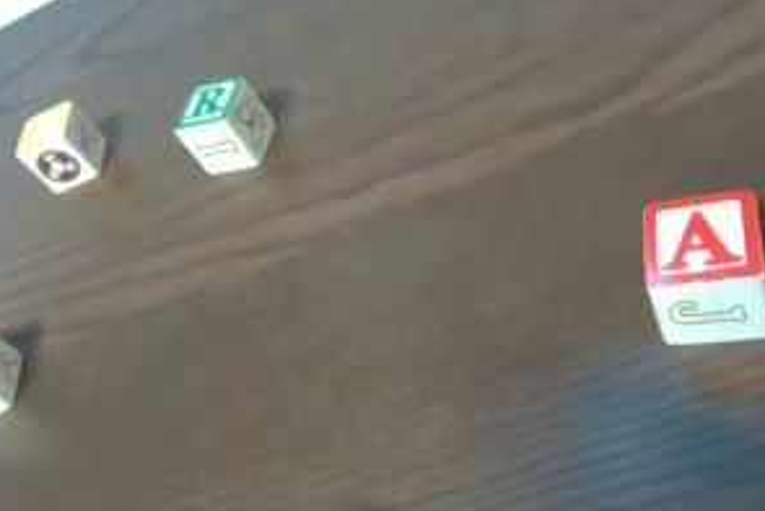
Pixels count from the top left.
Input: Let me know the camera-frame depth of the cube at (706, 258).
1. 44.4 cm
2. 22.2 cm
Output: 2. 22.2 cm
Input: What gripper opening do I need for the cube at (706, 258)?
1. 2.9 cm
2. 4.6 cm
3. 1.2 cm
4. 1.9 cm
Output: 1. 2.9 cm
